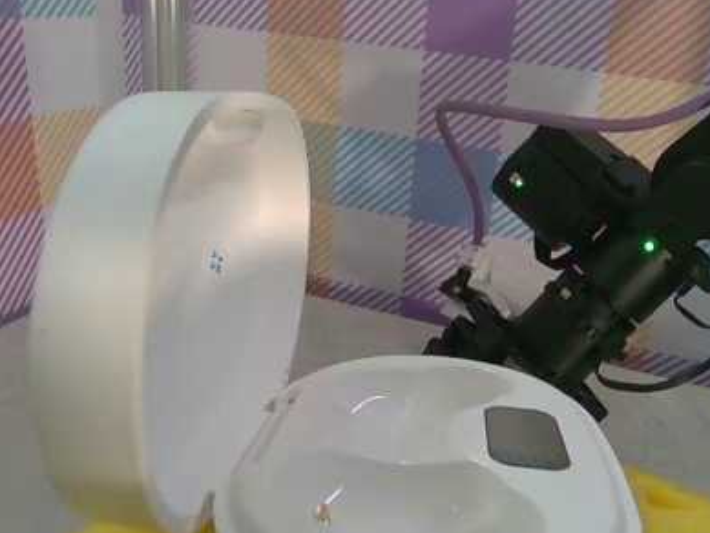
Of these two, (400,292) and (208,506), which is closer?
(208,506)

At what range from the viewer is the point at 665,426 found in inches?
21.80

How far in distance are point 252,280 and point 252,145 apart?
0.017 meters

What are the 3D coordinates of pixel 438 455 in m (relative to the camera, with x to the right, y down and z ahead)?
(0.008, 0.018, 0.069)

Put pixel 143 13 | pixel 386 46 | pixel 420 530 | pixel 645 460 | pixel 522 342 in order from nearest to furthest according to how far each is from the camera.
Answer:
pixel 420 530 < pixel 522 342 < pixel 645 460 < pixel 386 46 < pixel 143 13

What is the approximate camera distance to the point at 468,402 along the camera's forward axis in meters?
0.082

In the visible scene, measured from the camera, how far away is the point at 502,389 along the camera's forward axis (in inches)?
3.37

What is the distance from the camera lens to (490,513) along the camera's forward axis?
0.061 metres

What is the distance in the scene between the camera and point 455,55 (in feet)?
2.265

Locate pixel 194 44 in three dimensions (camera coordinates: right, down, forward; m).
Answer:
(-0.177, -0.246, 0.805)

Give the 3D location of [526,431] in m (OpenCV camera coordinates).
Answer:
(0.018, 0.017, 0.075)

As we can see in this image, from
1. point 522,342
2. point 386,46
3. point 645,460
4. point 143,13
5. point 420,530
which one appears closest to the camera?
point 420,530

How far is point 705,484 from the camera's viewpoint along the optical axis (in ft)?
1.598

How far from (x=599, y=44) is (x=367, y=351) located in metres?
0.350

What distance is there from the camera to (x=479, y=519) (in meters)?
0.061

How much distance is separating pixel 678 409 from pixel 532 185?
0.909ft

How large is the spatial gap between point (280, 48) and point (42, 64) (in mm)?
228

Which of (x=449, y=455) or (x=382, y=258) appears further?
(x=382, y=258)

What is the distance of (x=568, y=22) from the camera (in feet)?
2.088

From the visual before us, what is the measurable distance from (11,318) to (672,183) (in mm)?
609

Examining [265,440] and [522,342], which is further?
[522,342]

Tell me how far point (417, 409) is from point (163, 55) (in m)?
0.785

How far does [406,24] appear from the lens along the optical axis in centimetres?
70.0
